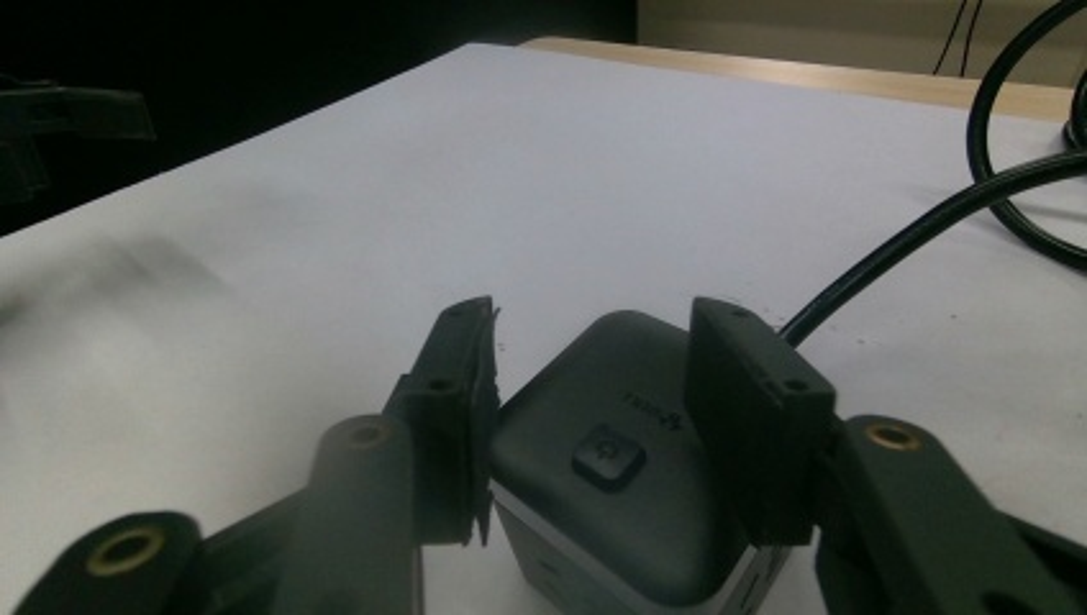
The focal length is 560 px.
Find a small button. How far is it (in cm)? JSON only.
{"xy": [608, 454], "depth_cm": 11.2}
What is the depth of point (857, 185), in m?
0.275
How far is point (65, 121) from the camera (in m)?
0.284
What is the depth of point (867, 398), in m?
0.182
